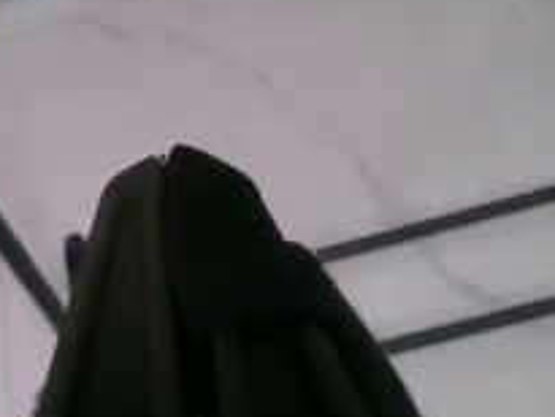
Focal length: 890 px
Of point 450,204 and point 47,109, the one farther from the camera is point 47,109.
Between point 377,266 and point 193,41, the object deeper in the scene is point 193,41.
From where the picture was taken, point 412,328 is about 1.09 m away.
